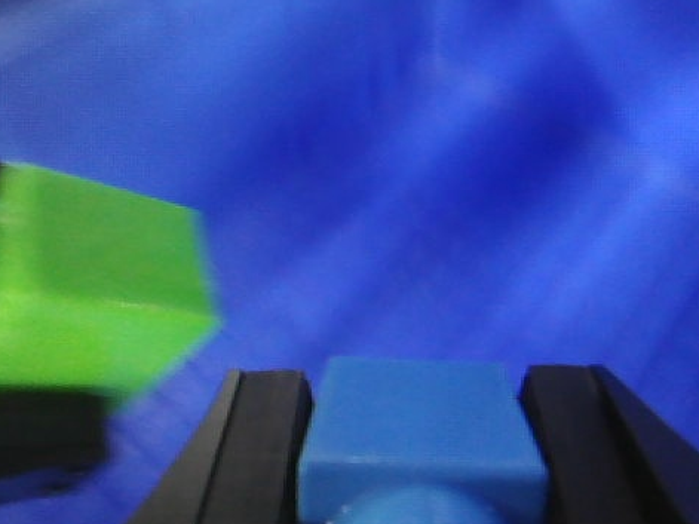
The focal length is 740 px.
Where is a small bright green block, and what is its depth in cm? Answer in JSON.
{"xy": [74, 287], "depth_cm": 12.9}
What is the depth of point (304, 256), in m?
0.39
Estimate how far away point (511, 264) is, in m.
0.39
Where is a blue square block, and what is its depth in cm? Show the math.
Position in the image: (398, 423)
Edges: (302, 457), (541, 460)
Size in pixels = √((541 - 302)² + (460 - 457)²) = 239 px
Physical size ≈ 2.8 cm
Depth = focal length · physical size / size in pixels = 740 · 2.8 / 239 = 8.7 cm
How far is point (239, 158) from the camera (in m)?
0.39
